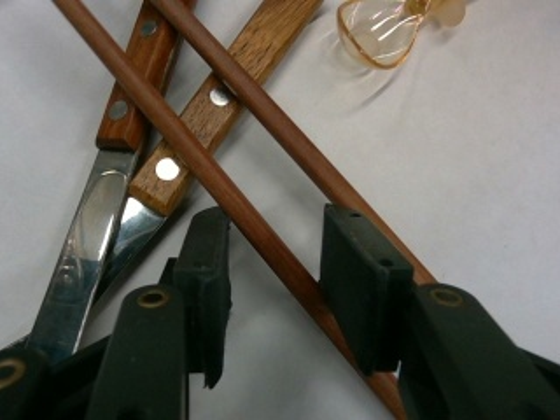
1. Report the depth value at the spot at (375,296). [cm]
6.8
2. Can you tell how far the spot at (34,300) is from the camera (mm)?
95
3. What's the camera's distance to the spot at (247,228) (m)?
0.088
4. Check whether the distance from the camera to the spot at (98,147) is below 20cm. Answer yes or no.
Yes.
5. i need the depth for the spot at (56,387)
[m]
0.055
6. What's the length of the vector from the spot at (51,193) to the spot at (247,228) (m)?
0.059
